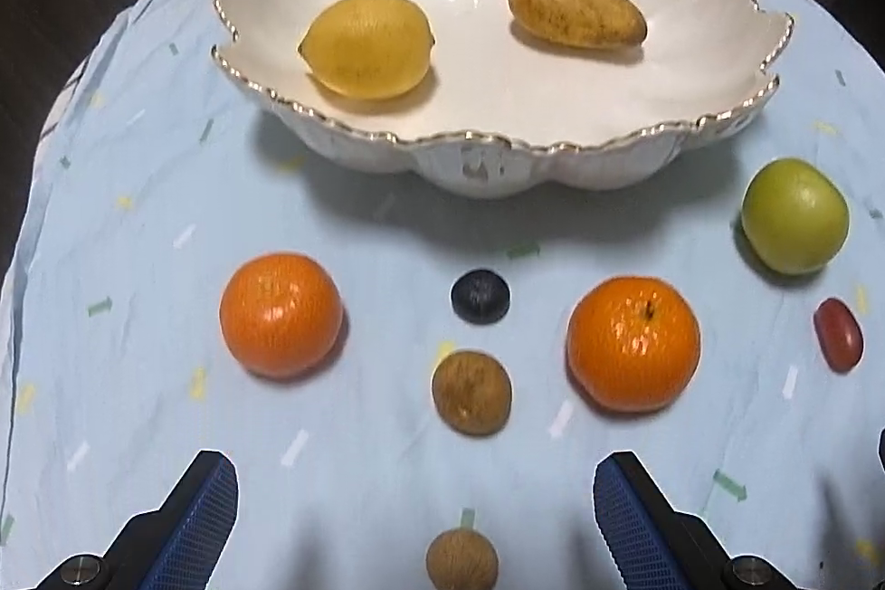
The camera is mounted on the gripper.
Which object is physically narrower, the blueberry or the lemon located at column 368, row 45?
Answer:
blueberry
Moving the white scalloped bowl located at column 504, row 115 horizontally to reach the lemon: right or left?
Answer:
left
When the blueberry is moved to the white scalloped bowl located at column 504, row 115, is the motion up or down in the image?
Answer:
up
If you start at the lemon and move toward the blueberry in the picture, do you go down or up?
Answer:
down
